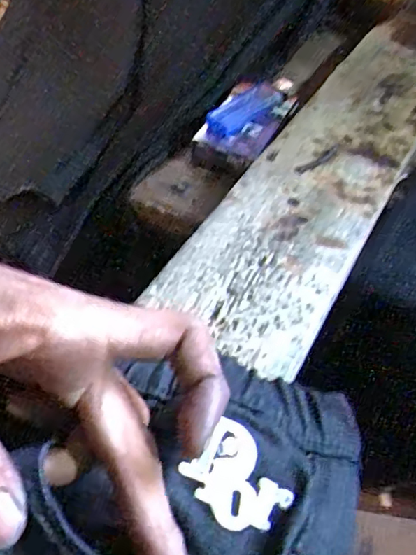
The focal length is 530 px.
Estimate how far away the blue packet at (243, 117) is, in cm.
40.6
